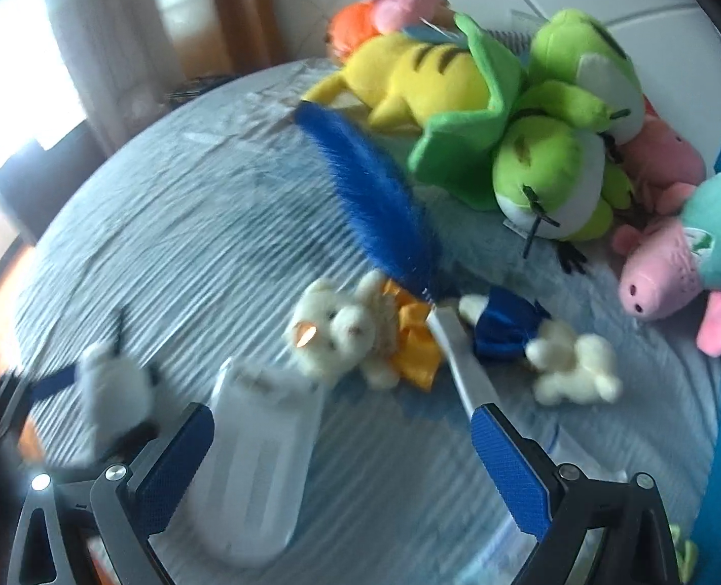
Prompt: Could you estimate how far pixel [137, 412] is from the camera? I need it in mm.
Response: 150 mm.

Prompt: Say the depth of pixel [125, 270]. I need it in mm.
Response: 263 mm.

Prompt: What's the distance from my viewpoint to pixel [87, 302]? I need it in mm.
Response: 245 mm.

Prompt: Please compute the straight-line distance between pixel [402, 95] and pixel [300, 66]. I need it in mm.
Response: 490 mm.

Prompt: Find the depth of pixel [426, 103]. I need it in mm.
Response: 282 mm.

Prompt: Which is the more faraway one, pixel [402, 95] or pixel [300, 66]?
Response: Pixel [300, 66].

